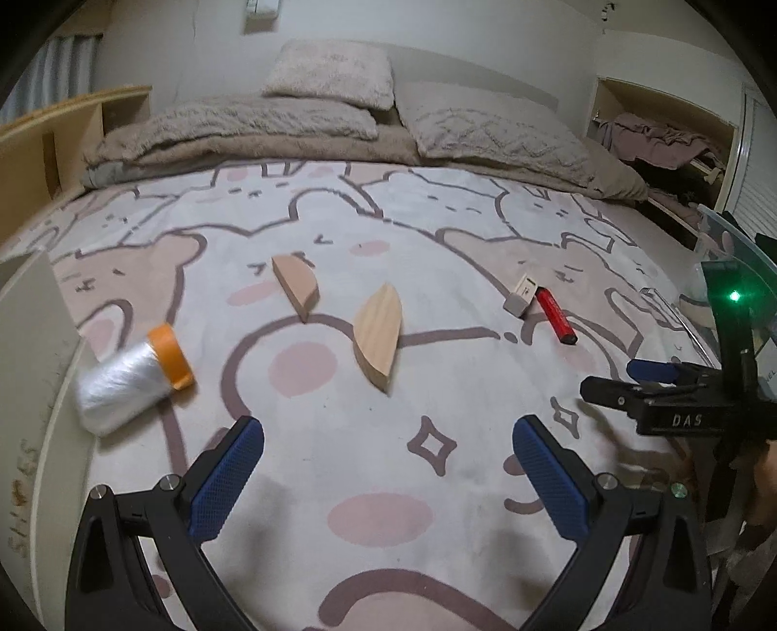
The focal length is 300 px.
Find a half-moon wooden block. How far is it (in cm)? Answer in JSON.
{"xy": [379, 318], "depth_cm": 20.6}
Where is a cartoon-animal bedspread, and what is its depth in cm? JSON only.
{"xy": [381, 511], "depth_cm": 12.5}
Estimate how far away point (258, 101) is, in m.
0.548
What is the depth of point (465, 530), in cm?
11.9
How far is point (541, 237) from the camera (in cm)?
41.4
